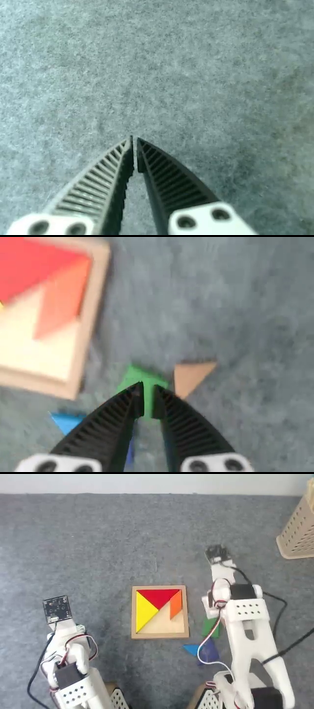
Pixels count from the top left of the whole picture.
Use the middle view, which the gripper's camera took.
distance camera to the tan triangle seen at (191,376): 7 inches
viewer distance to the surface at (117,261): 6 inches
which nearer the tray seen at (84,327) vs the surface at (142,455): the tray seen at (84,327)
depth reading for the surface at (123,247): 6 inches
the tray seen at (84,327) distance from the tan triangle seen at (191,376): 4 inches
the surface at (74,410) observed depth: 7 inches
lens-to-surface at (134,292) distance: 7 inches
